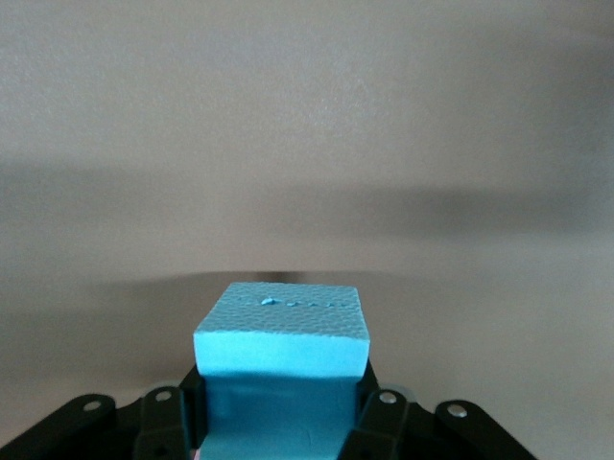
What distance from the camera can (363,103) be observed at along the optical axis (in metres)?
0.20

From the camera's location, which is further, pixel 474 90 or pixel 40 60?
pixel 474 90

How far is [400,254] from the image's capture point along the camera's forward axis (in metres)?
0.23

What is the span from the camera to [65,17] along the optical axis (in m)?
0.16

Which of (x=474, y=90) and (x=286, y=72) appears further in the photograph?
(x=474, y=90)

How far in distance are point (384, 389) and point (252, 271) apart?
0.11 metres

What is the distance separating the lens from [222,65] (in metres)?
0.18

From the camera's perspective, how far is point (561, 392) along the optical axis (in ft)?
0.97

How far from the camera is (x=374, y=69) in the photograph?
0.658 feet

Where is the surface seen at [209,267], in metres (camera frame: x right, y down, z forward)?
(-0.055, 0.018, 0.203)

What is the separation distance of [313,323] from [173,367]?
12.0 centimetres

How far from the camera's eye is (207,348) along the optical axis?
124 millimetres

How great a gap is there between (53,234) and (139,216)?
0.134 feet

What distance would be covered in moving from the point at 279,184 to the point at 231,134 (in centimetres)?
3.6

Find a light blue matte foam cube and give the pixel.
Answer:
[281,359]

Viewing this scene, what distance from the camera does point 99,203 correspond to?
18.2cm

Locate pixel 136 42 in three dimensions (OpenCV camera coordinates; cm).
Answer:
(-8.0, -8.9, 17.1)

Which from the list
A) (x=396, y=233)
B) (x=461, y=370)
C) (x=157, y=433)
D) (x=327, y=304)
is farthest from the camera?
(x=461, y=370)
